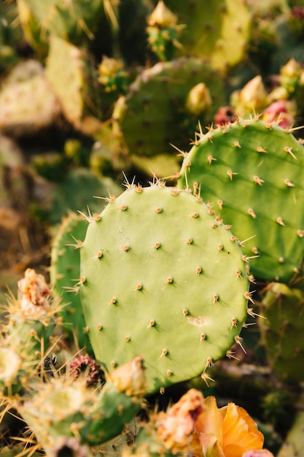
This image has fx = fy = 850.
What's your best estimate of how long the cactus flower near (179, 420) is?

6.3 cm

